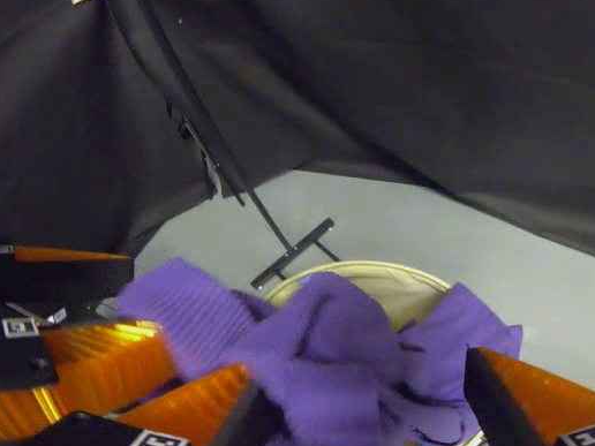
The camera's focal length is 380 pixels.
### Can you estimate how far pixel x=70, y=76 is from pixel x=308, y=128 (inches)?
They're about 27.8 in apart.

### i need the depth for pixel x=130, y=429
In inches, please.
I'd say 3.2 in.

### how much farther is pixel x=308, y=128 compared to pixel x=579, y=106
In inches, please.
Pixel x=308, y=128 sits 18.4 in further back.

